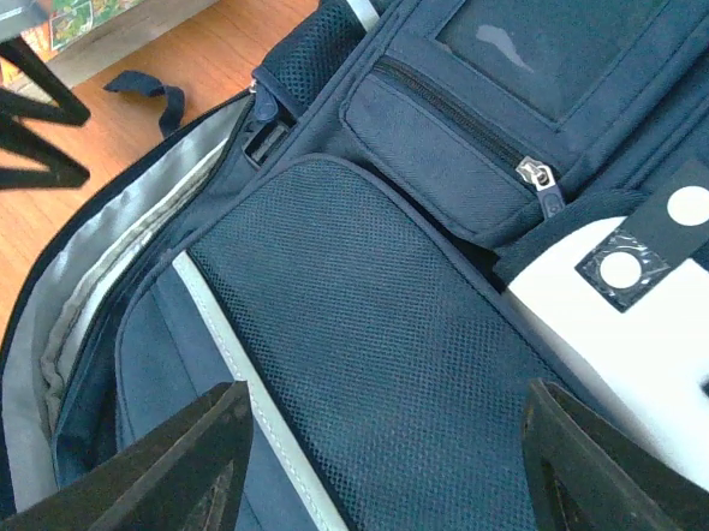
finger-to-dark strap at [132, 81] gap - 37.7 centimeters.
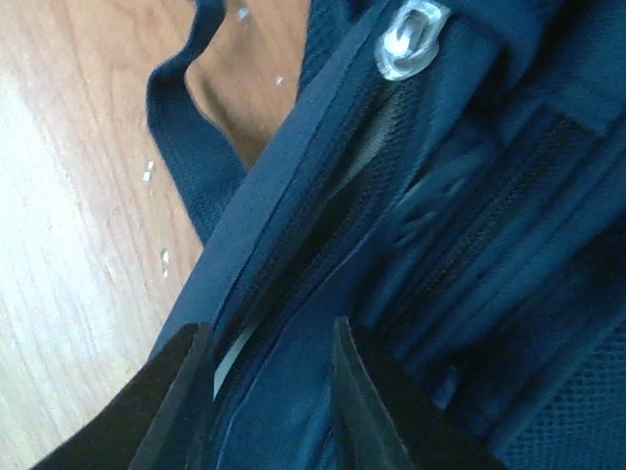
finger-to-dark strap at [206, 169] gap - 8.0 centimeters.
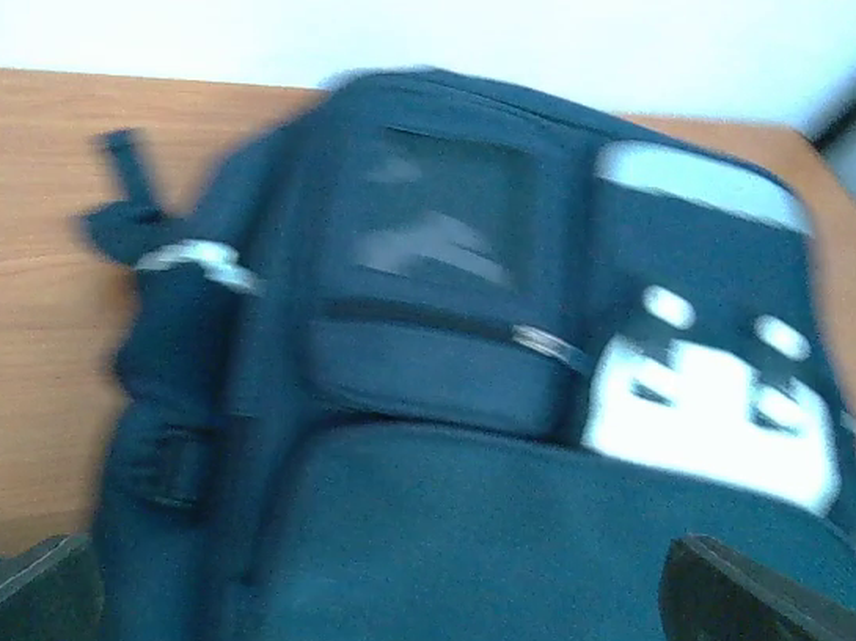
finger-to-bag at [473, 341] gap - 18.3 centimeters.
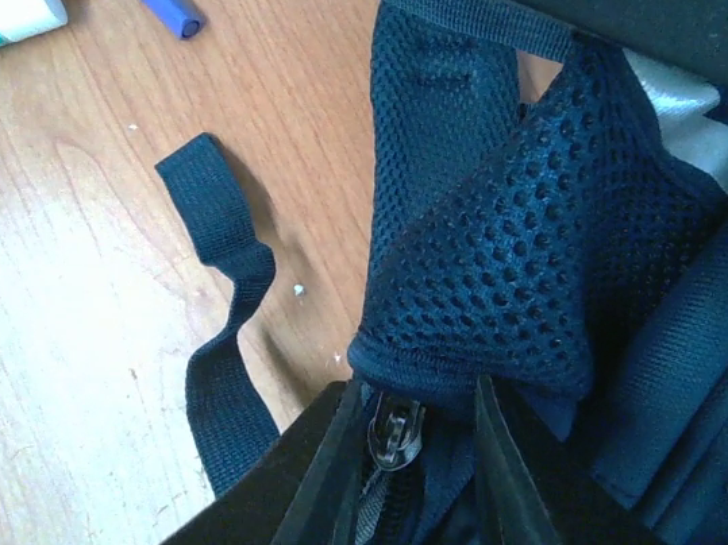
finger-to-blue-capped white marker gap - 19.3 centimeters.
